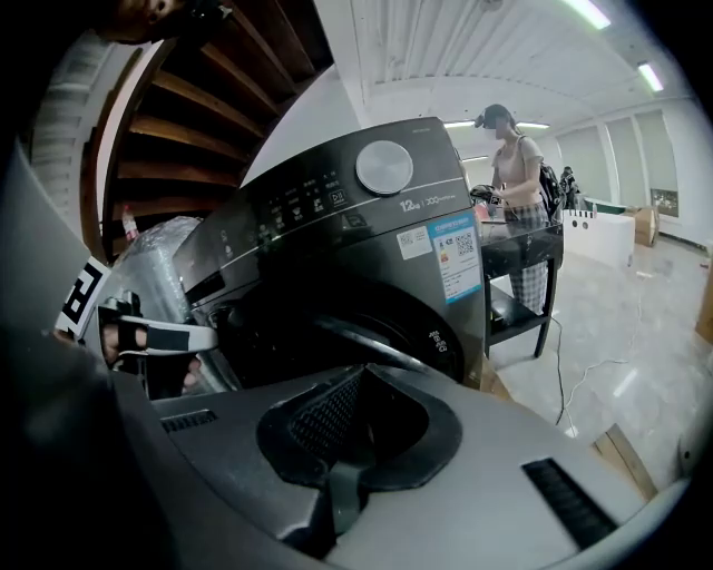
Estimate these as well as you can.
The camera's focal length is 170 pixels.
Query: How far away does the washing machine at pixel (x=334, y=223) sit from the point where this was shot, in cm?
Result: 19.6 centimeters
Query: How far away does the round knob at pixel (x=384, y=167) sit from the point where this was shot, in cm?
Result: 16.3 centimeters
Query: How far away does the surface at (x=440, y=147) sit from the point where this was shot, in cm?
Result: 16.6 centimeters
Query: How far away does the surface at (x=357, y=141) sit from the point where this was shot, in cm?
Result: 16.9 centimeters
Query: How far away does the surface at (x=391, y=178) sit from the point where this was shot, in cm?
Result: 16.6 centimeters
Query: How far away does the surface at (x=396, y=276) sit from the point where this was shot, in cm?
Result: 21.1 centimeters
